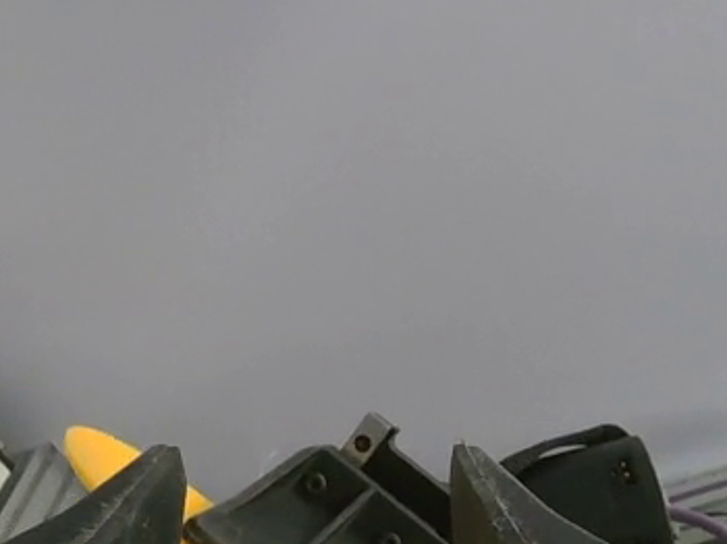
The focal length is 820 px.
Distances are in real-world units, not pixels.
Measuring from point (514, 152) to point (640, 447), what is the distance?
0.313m

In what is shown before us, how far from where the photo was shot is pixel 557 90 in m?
0.570

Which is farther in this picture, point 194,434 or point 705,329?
point 194,434

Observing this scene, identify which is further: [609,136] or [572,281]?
[572,281]

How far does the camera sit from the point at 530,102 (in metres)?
0.576

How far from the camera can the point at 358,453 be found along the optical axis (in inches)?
10.35

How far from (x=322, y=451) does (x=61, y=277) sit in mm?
489

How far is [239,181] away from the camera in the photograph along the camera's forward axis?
2.039ft

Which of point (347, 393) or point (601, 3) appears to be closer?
point (601, 3)

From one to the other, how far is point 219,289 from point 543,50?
309 millimetres

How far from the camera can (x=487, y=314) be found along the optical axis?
0.665 m

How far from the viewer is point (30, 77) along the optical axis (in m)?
0.595

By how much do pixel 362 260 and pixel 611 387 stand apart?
0.798 feet

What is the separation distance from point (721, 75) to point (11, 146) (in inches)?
20.04

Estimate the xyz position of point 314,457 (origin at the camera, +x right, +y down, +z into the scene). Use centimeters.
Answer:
(-1.5, 5.8, 25.0)

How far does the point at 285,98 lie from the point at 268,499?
0.409 m

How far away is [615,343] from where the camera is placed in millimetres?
670

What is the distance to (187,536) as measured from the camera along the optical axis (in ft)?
0.592

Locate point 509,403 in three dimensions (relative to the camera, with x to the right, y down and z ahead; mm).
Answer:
(128, 117, 710)

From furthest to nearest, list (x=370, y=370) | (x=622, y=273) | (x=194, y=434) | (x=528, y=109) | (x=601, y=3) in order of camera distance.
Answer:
(x=194, y=434) → (x=370, y=370) → (x=622, y=273) → (x=528, y=109) → (x=601, y=3)

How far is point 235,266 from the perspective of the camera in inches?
25.99

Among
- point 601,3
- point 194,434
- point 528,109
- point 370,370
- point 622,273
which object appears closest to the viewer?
point 601,3

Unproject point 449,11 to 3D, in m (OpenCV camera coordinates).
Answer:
(0.056, -0.168, 0.551)
